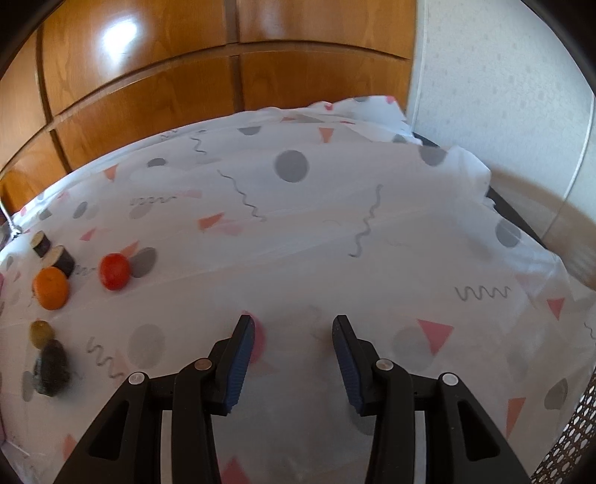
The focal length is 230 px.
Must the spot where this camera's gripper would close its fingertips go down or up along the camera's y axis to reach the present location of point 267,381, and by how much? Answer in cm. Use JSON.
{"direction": "down", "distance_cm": 2.7}

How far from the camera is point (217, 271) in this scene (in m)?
0.156

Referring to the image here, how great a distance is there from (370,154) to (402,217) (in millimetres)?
63

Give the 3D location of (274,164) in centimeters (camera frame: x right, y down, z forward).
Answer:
(-1.7, -9.0, 20.0)

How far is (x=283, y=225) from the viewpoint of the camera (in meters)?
0.185

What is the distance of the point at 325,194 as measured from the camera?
20.2 cm

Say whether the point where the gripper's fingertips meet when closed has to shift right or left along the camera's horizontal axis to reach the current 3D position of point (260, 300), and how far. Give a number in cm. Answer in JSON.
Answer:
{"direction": "left", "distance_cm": 2.1}

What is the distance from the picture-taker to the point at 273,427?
9.1cm

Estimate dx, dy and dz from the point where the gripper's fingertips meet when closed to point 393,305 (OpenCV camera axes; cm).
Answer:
(6.4, -0.7, 0.7)

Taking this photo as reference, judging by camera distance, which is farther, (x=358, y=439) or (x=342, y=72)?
(x=342, y=72)

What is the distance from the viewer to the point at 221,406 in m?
0.060

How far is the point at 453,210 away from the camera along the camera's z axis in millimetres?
181

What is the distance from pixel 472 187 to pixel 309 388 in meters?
0.223

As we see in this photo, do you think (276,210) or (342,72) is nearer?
(276,210)

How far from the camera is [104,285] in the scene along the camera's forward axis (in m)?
0.135

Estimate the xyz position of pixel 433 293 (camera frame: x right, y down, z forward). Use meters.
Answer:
(0.101, 0.024, 0.140)

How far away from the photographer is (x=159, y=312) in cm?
13.4

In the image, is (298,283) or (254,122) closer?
(298,283)

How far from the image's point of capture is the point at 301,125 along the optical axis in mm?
277

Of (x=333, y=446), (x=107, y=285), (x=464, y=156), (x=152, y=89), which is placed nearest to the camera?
(x=333, y=446)

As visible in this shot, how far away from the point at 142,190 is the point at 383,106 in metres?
0.376

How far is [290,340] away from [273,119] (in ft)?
1.206

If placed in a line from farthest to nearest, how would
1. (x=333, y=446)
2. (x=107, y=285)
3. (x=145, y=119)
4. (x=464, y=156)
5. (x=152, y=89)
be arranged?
(x=145, y=119)
(x=152, y=89)
(x=464, y=156)
(x=107, y=285)
(x=333, y=446)

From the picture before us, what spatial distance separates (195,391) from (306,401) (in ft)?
0.206

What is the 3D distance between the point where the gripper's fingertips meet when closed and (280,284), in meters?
0.029

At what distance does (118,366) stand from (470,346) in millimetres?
235

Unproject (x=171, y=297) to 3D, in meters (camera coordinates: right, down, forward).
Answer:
(-0.084, 0.026, 0.142)
